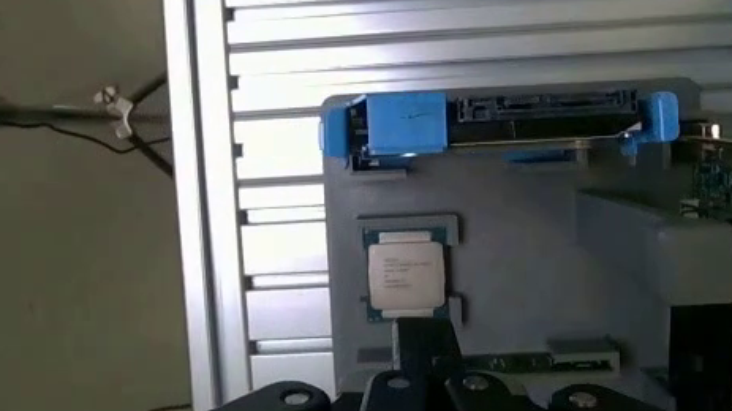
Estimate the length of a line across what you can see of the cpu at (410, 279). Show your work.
Physical span ≈ 4.2 cm
Edge pixels: (369, 282), (445, 277)
Apparent span = √((445 − 369)² + (282 − 277)²) = 76 px
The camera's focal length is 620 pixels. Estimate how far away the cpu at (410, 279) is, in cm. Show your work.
Distance = focal length × physical span ÷ apparent span = 620 × 4.2 ÷ 76 = 34.3 cm
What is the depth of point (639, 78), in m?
0.359
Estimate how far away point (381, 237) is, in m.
0.348
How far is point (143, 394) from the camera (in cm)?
122.9
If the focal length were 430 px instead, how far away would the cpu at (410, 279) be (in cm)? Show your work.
Distance = focal length × physical span ÷ apparent span = 430 × 4.2 ÷ 76 = 23.8 cm
